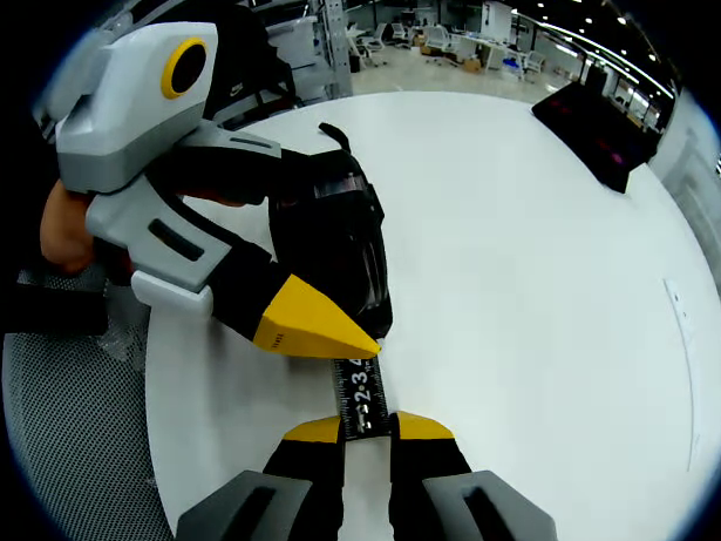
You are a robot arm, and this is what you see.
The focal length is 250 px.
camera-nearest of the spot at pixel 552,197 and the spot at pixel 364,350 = the spot at pixel 364,350
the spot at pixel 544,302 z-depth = 141 mm
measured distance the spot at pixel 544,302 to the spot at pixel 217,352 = 238 mm
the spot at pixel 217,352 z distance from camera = 150 mm
